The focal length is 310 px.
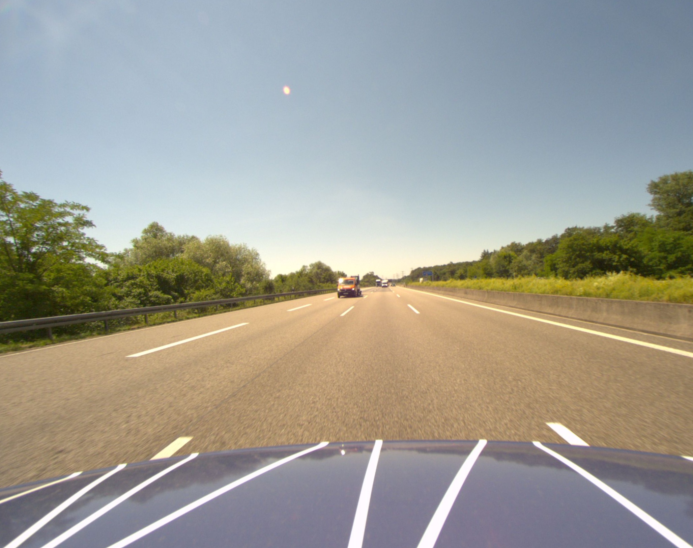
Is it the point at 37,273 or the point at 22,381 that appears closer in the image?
the point at 22,381

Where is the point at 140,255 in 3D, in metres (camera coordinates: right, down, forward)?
(-25.47, -2.25, 41.93)

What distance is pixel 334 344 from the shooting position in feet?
27.7

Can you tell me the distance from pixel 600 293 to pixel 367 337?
29.2 feet

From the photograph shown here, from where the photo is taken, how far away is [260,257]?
4713 cm

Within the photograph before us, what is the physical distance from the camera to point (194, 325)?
48.6 feet

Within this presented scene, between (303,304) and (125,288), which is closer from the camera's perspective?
(125,288)

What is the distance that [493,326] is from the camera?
9980mm

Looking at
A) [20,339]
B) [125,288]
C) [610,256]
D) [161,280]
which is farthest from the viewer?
[610,256]

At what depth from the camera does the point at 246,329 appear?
481 inches

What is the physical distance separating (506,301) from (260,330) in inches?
528

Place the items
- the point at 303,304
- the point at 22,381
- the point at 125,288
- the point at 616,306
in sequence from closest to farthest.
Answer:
the point at 22,381 < the point at 616,306 < the point at 125,288 < the point at 303,304

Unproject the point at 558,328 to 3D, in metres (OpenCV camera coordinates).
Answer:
(6.88, 1.76, 9.14)

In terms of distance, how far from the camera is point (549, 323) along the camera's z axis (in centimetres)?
1038

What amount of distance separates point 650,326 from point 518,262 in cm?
7746

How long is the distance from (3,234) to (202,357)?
32.7ft

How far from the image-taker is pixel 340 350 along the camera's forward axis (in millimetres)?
7730

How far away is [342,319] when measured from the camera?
46.5 ft

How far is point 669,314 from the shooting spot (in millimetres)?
6756

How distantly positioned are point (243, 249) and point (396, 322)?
37.5m

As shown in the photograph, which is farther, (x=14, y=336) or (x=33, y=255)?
(x=33, y=255)

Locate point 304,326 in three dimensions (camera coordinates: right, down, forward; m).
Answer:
(-1.62, 2.11, 12.43)

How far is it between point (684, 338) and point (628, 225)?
9010 cm
